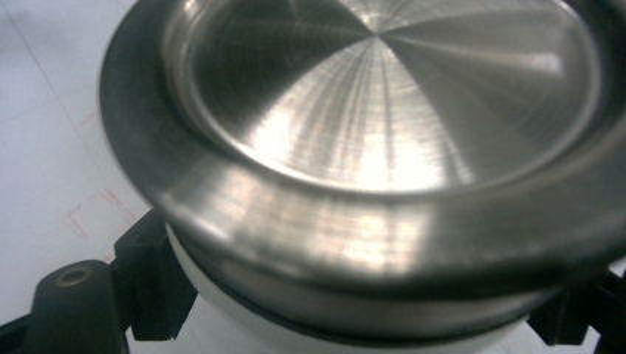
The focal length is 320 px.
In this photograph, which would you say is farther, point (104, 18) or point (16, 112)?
point (104, 18)

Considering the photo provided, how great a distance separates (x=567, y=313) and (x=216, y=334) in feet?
0.403

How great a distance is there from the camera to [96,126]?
0.218 metres

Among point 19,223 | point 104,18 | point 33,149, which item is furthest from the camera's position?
point 104,18

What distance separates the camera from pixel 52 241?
0.167m

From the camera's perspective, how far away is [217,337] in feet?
0.442

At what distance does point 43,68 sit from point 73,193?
148mm

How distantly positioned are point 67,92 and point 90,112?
0.037m

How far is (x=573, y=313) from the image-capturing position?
78 mm

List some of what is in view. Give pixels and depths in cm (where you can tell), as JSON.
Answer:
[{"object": "round jar", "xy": [384, 111]}, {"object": "white desk", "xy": [46, 148], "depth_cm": 20.7}]

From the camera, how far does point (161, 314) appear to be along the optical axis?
0.080 m

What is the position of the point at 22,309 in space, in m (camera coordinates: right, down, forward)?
(-0.131, 0.060, 0.145)

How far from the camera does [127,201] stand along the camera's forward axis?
180 mm

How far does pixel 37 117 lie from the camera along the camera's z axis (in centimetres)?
22.6

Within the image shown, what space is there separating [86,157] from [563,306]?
24.3 cm

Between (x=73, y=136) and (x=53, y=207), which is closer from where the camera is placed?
(x=53, y=207)

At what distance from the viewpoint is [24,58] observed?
10.60 inches

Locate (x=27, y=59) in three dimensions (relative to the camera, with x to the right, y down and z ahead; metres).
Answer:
(-0.240, -0.100, 0.268)
